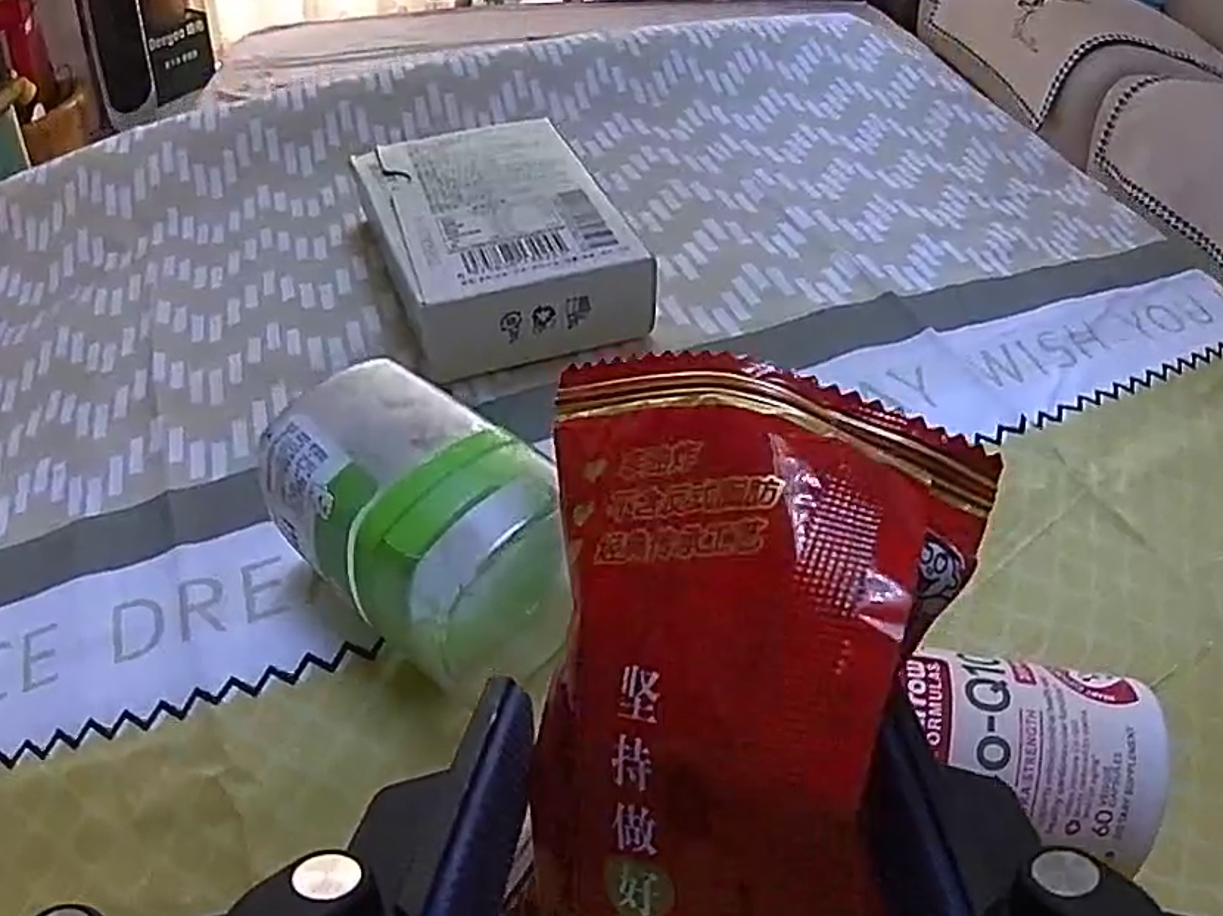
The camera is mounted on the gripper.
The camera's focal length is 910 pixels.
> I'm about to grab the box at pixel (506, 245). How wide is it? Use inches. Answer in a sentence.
To grasp the box at pixel (506, 245), the gripper must open about 3 inches.
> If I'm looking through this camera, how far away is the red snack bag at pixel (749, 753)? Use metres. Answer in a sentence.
Measured from the camera, the red snack bag at pixel (749, 753) is 0.10 metres away.
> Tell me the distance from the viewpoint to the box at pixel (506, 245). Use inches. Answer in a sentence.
Relative to the camera, the box at pixel (506, 245) sits at a depth of 11 inches.
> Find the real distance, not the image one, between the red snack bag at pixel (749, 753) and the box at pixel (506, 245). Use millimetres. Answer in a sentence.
The red snack bag at pixel (749, 753) and the box at pixel (506, 245) are 206 millimetres apart.
